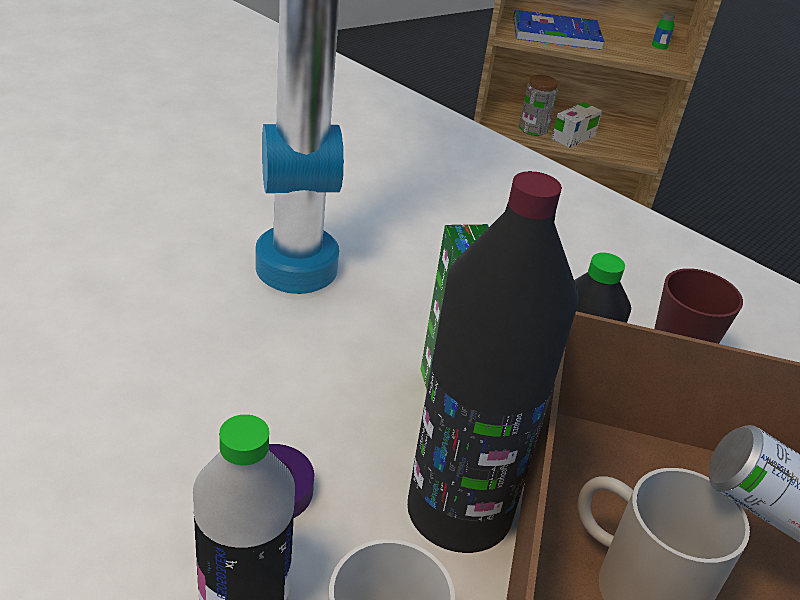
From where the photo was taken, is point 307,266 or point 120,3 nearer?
point 307,266

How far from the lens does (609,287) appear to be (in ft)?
2.55

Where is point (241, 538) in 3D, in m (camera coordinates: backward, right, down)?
(-0.545, -0.098, 0.148)

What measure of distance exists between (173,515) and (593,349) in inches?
14.86

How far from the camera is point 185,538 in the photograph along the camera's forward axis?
2.210 feet

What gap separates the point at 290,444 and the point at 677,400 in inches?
13.54

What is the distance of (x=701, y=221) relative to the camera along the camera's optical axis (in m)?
2.72

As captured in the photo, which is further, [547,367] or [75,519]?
[75,519]

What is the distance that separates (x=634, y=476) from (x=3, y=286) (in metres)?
0.64

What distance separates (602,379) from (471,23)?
129.86 inches

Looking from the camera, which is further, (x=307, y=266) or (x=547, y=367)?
(x=307, y=266)

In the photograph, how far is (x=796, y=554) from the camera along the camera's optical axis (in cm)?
72.2

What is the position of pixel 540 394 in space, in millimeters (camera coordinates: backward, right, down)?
(-597, 96, 64)

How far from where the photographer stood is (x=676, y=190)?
2855 mm

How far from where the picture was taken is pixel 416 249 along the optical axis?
3.317 ft

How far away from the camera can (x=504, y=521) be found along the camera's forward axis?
2.243 ft

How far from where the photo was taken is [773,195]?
2.90 meters

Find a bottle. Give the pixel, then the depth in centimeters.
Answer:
(244, 517), 53.9 centimeters
